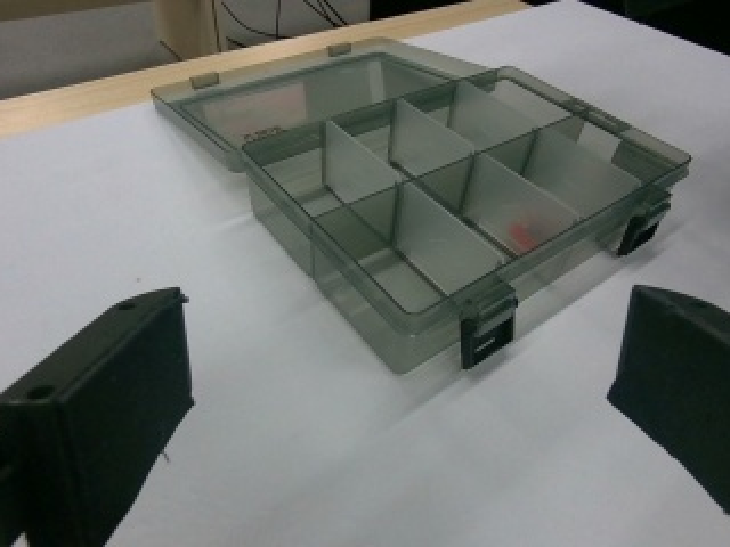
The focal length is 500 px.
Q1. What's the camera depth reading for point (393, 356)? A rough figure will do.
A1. Looks like 20 centimetres.

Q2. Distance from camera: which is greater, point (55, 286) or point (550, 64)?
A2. Looks like point (550, 64).

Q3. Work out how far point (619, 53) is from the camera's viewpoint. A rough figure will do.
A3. Roughly 47 centimetres from the viewpoint.

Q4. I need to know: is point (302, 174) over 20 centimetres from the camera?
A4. Yep.

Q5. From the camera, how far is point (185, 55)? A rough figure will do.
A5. 188 centimetres.

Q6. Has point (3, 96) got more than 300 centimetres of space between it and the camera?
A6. Nope.

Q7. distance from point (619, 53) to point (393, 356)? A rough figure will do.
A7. My estimate is 43 centimetres.

